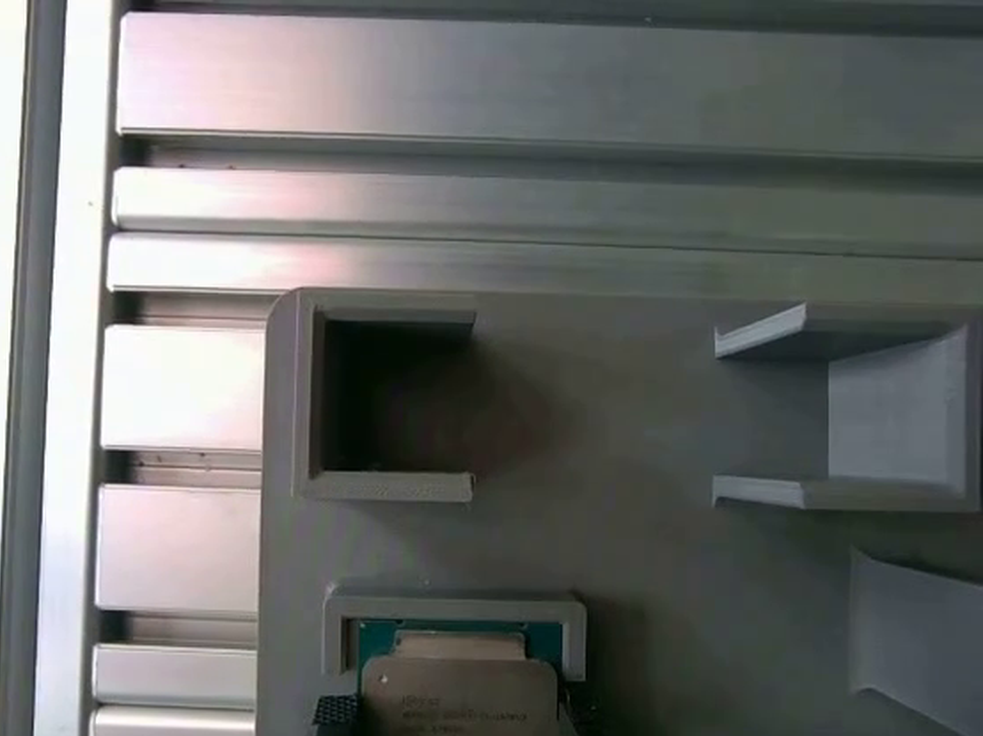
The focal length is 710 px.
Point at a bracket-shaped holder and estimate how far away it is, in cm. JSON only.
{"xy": [904, 368], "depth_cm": 14.1}
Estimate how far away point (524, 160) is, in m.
0.178
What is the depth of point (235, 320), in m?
0.178
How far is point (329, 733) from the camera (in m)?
0.131
